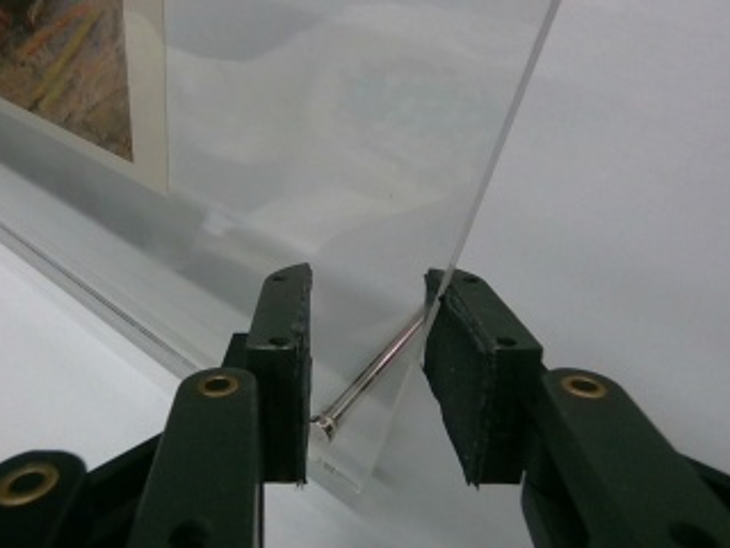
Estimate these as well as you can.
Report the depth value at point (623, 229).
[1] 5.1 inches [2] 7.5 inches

[2]

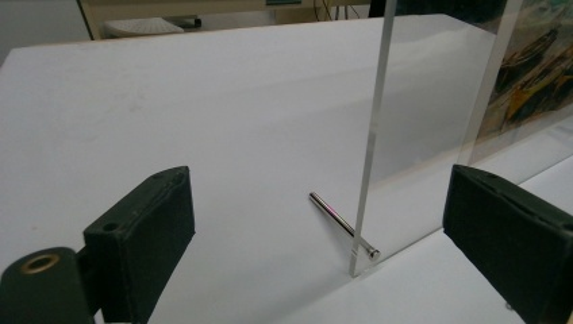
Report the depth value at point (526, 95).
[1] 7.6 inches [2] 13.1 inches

[1]

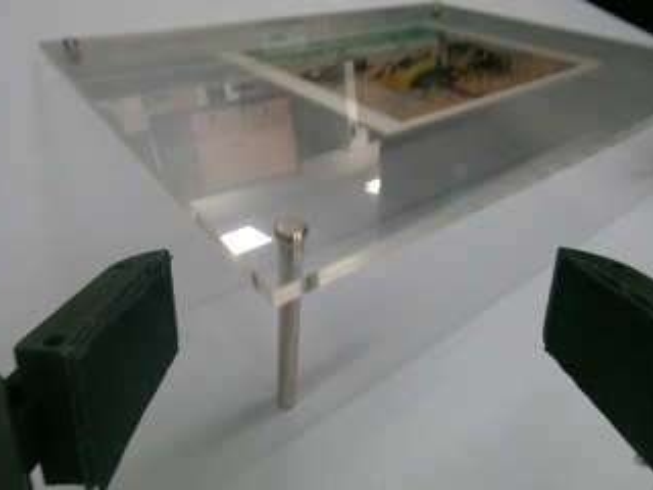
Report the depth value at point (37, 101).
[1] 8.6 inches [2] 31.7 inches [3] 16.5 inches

[1]

